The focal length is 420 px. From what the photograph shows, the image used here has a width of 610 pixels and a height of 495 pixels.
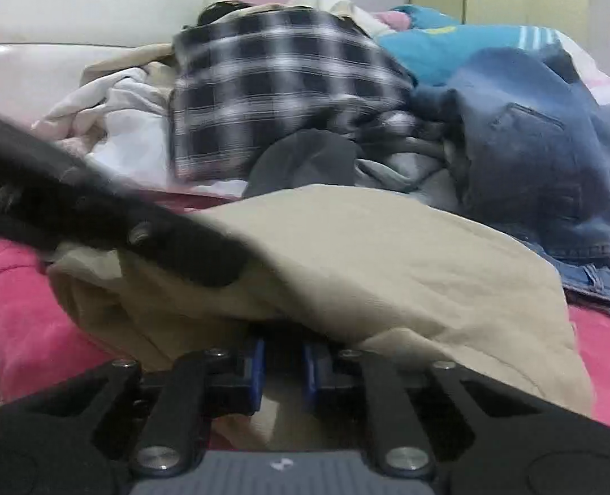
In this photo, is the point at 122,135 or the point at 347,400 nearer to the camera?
the point at 347,400

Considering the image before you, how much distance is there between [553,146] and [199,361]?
0.377m

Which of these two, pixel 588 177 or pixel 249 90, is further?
pixel 249 90

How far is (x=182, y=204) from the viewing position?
42.6 cm

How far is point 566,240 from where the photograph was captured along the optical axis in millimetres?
359

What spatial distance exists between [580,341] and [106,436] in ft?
1.010

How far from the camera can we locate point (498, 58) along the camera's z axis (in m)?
0.455

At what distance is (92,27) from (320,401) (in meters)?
1.043

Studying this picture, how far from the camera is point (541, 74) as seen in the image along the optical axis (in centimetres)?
39.4

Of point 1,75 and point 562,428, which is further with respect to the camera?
point 1,75

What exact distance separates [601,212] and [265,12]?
46.1 centimetres

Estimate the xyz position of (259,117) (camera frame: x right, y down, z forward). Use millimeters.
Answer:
(-47, -137, 430)

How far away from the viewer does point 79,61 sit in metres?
0.807

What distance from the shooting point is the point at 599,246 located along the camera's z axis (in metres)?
0.337

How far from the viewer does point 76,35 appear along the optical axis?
30.98 inches

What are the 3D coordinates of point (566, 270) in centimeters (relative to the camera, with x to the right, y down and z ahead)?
(23.9, 2.2, 33.3)

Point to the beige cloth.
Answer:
[388, 261]

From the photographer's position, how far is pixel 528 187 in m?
0.360
